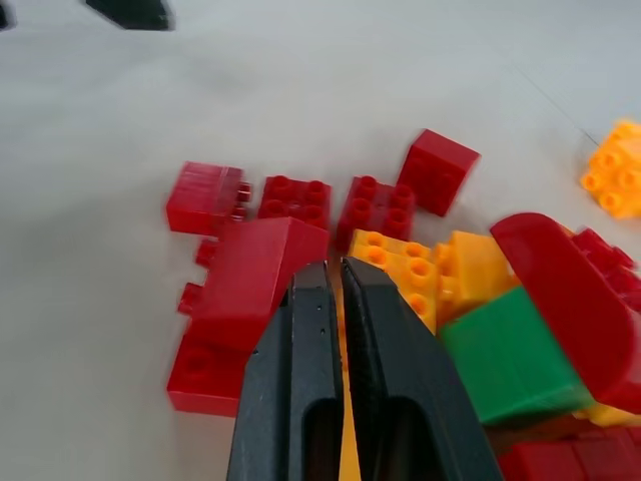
- depth of the curved red brick at pixel (565, 291) (millimeters): 110
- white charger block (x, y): white charger block not found
- can see the green block: YES
- measured depth of point (611, 373) (millimeters): 94
